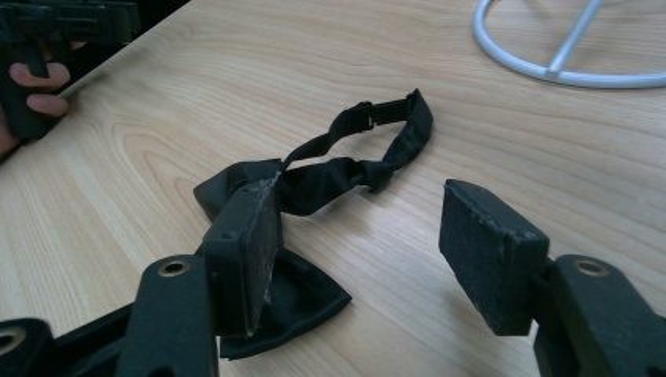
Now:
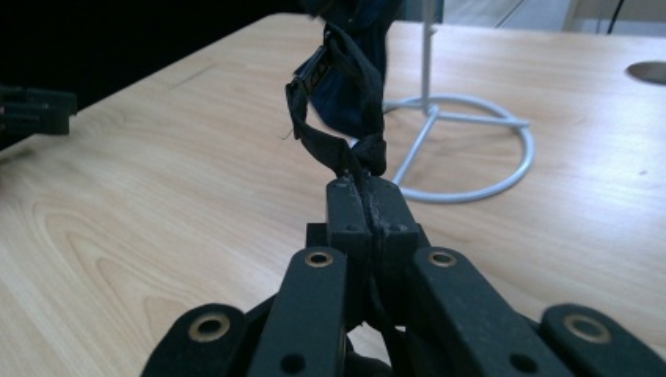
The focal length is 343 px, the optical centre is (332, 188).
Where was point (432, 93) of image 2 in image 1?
out of view
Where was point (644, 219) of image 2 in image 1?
out of view
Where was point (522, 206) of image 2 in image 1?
out of view
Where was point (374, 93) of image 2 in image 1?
moved
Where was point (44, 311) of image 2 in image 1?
[128, 233]
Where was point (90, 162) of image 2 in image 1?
[161, 79]
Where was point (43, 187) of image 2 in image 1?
[119, 108]
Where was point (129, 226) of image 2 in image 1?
[205, 143]
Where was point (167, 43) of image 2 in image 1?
out of view
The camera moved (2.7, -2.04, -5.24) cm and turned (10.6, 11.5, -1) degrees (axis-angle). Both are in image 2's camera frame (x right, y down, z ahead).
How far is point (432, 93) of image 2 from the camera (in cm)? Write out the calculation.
In image 1: out of view, so can't triangulate
Depth ≈ 32.8 cm
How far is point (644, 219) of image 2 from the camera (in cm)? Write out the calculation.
In image 1: out of view, so can't triangulate
Depth ≈ 19.3 cm
